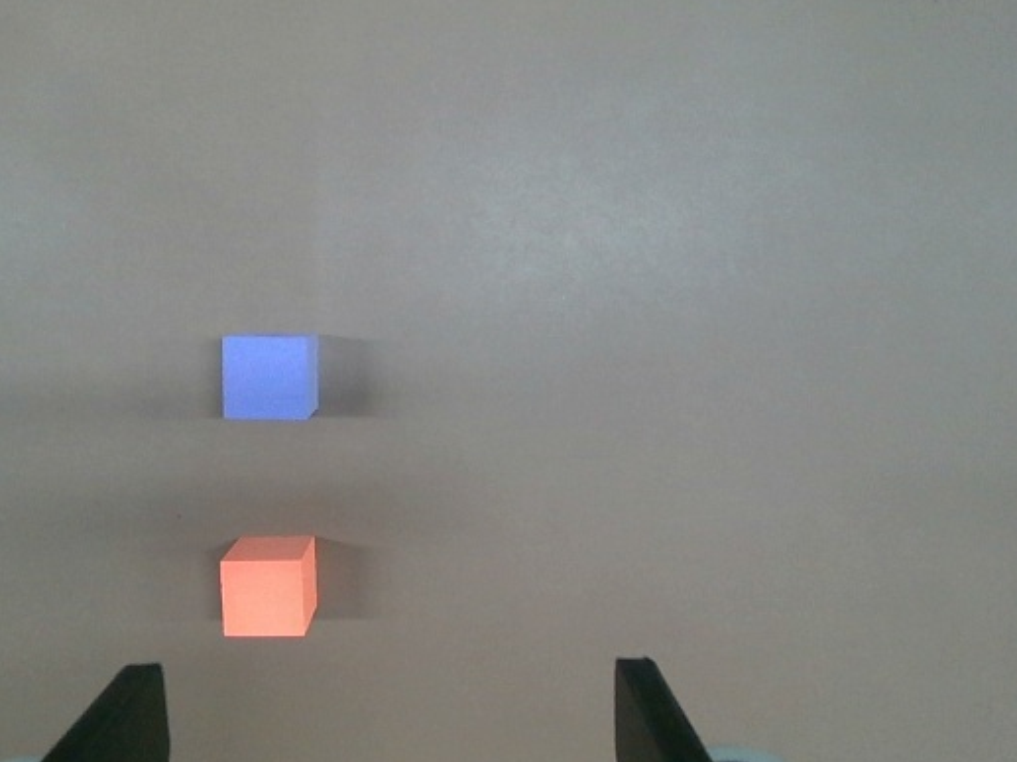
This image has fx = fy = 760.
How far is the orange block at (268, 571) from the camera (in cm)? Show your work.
Real span ~ 7.7 cm
Opposite edges: (268, 536), (268, 635)
Span in the image = 635 - 536 = 99 px
Depth = focal length * real span / span in the image = 760 * 7.7 / 99 = 59.1 cm
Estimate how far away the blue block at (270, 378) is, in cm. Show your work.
Real span ~ 6.7 cm
Opposite edges: (223, 378), (317, 378)
Span in the image = 317 - 223 = 94 px
Depth = focal length * real span / span in the image = 760 * 6.7 / 94 = 54.2 cm
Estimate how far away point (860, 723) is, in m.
0.654
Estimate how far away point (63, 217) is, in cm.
59.2
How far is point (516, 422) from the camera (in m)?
0.617
